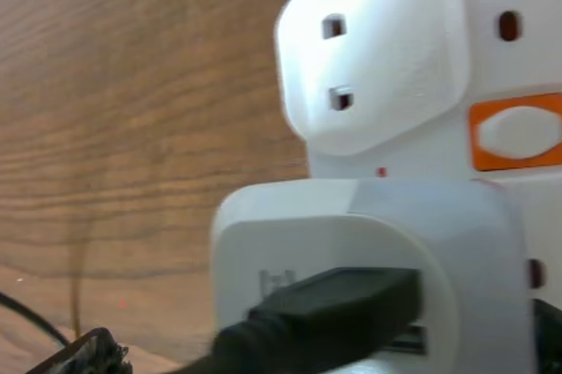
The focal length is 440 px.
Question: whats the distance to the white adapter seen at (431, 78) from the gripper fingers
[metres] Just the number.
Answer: 0.068

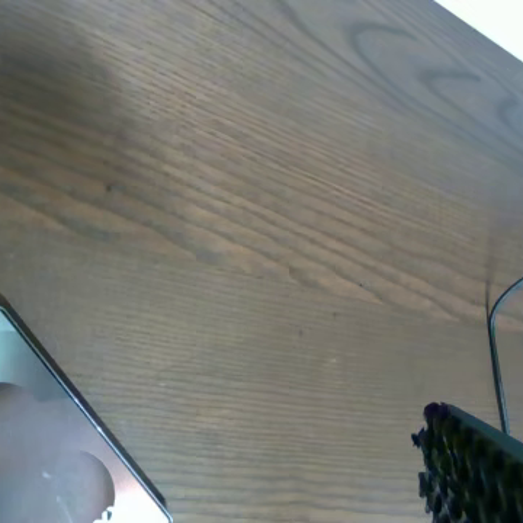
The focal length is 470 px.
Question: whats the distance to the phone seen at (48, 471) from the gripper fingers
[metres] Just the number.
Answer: 0.189

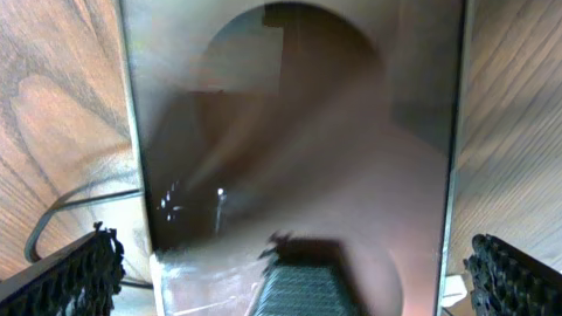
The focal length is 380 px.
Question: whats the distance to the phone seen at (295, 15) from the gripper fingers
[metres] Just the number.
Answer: 0.058

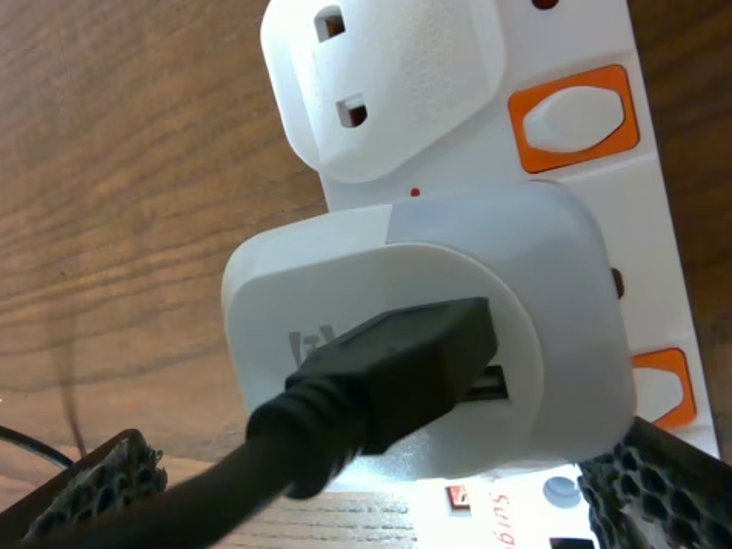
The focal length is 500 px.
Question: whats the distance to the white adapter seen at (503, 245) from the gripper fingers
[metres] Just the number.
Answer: 0.051

